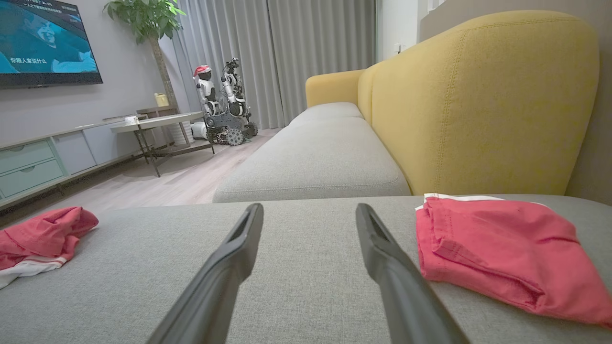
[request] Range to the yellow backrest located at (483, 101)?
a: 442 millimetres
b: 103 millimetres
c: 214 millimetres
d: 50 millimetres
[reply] a
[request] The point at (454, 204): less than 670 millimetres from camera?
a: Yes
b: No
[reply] a
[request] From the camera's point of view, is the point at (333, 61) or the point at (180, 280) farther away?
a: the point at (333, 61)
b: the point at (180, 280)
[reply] a
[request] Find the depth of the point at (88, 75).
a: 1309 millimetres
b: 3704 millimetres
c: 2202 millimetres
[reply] c
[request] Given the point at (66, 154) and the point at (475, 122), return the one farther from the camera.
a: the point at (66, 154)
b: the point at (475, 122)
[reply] a
